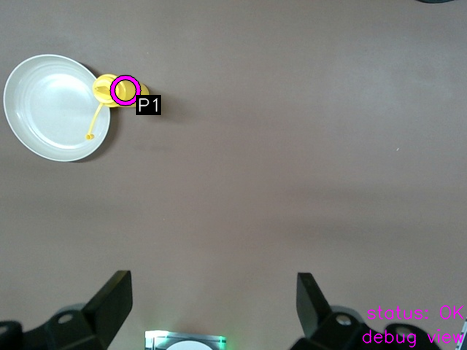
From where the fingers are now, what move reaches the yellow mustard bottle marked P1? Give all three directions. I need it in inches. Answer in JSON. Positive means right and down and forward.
{"right_in": -6.0, "down_in": -6.2, "forward_in": 11.1}
